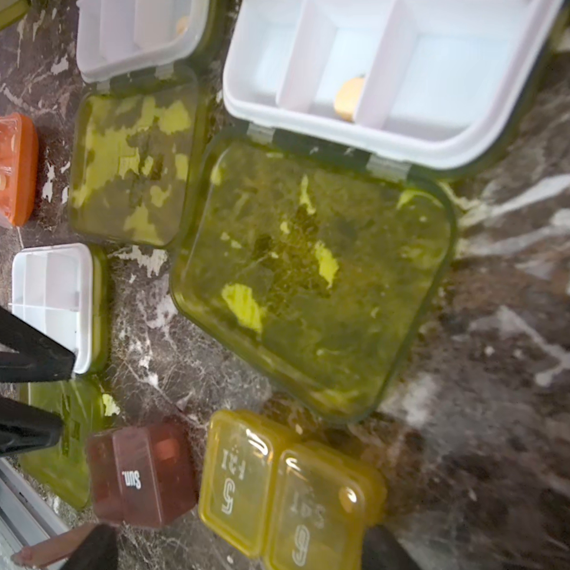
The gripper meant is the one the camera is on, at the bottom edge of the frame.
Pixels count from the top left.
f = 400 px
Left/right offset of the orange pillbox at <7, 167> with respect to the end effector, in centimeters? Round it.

Left 16 centimeters.

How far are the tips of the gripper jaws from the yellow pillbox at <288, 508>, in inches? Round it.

1 inch.

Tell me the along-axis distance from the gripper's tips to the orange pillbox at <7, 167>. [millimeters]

221 millimeters.

